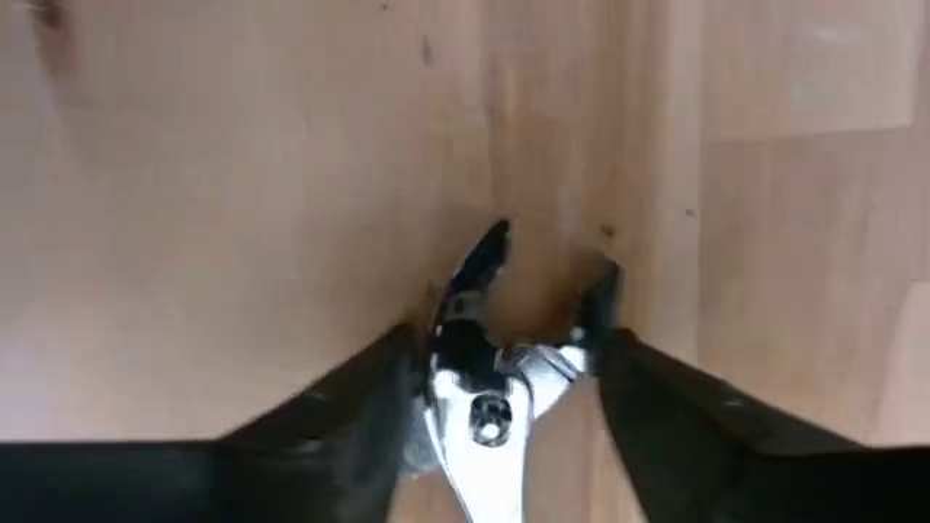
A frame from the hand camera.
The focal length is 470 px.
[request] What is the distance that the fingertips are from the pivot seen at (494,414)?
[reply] I'd put it at 0.016 metres.
